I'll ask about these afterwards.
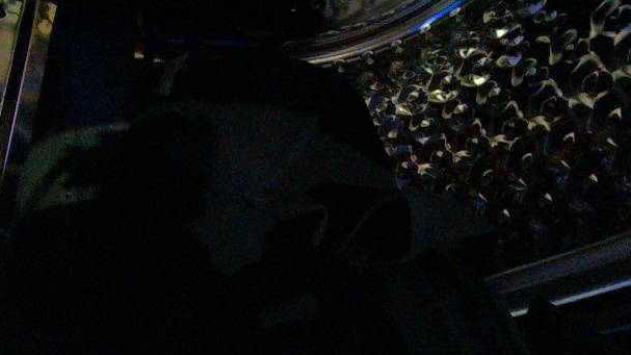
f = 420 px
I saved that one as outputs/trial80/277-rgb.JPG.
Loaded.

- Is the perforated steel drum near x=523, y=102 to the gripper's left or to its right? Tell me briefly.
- Pretty sure it's right.
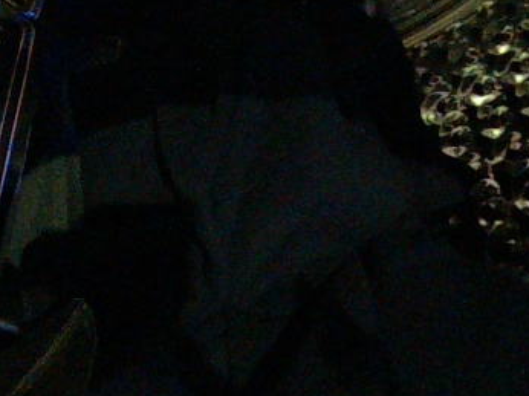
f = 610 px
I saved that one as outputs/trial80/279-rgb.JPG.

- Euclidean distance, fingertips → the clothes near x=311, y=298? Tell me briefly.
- Around 147 millimetres, I'd say.
